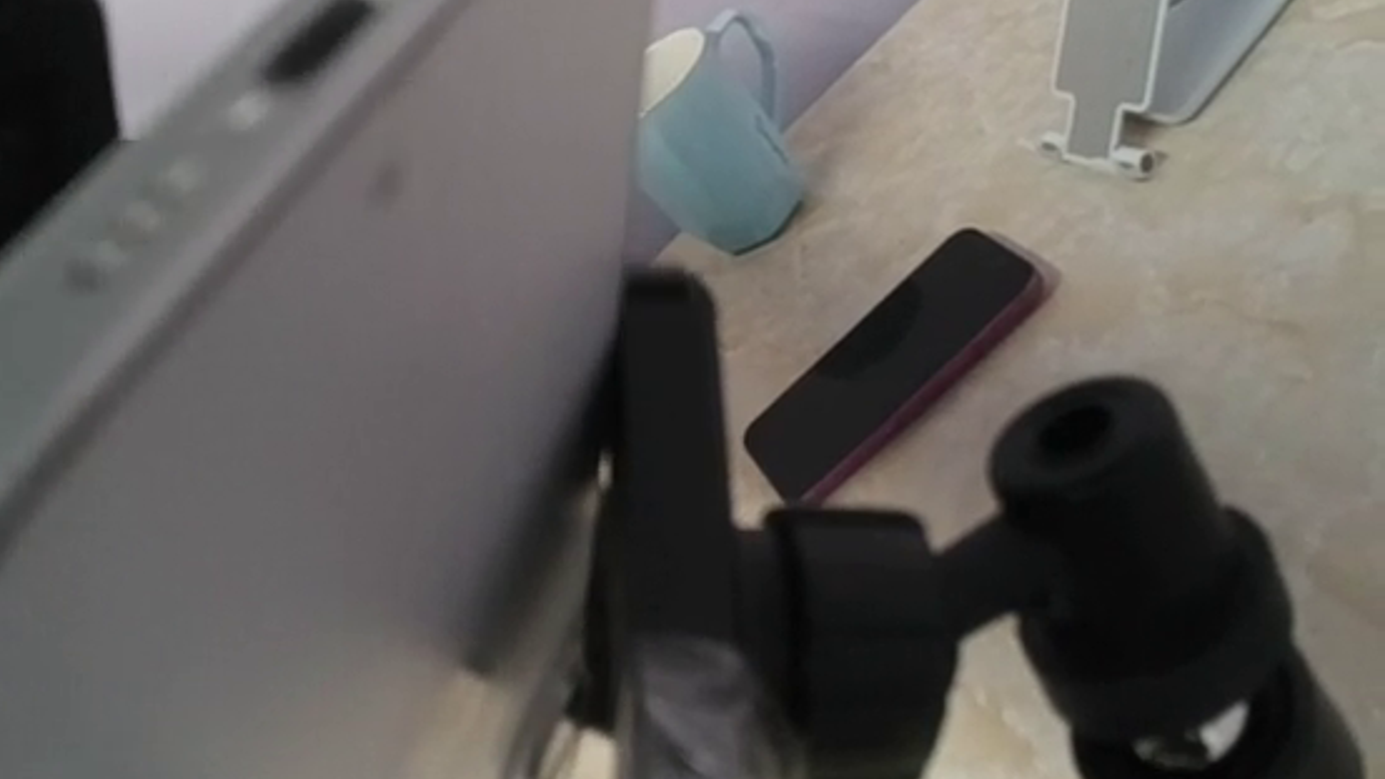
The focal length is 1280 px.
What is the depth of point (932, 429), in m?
0.515
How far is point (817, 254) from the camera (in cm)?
66.9
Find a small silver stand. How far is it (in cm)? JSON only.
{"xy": [1138, 48], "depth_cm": 52.1}
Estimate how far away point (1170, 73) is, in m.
0.560
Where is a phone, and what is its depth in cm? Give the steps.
Location: (970, 294)
Opposite edges: (770, 480), (1015, 251)
Span in pixels = sqrt((1015 - 770)**2 + (480 - 251)**2) = 335 px
Real span ~ 14.6 cm
Distance from the camera = focal length * real span / span in pixels = 1280 * 14.6 / 335 = 55.8 cm
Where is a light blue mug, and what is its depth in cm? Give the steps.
Location: (720, 174)
Opposite edges: (687, 28), (737, 252)
Span in pixels = sqrt((737 - 687)**2 + (252 - 28)**2) = 230 px
Real span ~ 12.8 cm
Distance from the camera = focal length * real span / span in pixels = 1280 * 12.8 / 230 = 71.2 cm
